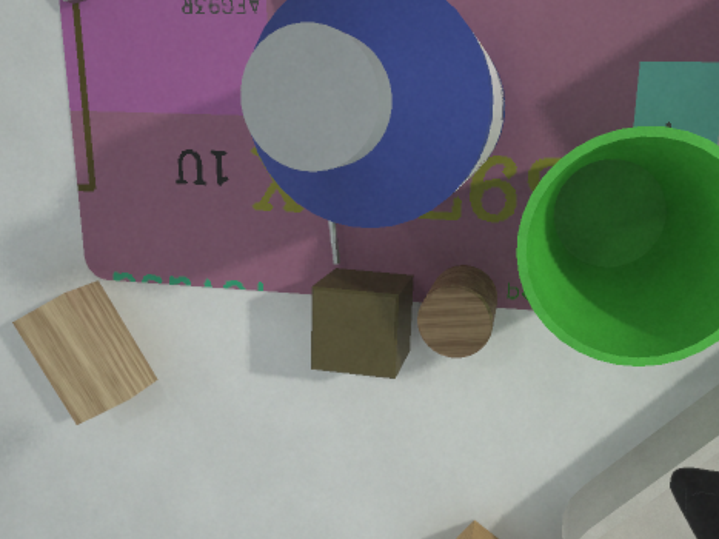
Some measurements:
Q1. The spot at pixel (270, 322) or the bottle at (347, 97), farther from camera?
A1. the spot at pixel (270, 322)

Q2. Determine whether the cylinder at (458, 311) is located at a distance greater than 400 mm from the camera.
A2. no

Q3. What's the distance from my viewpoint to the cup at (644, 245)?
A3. 268 mm

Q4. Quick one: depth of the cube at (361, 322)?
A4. 273 mm

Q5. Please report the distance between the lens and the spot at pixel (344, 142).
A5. 137 mm

